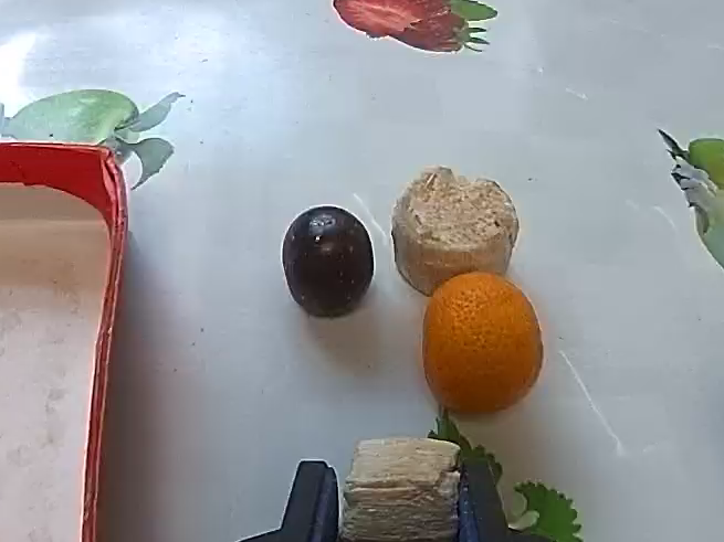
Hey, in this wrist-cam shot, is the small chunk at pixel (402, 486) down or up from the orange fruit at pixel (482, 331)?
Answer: down
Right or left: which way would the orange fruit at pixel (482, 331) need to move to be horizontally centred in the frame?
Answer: left
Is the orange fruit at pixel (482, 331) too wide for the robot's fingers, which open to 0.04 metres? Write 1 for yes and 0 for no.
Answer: 0
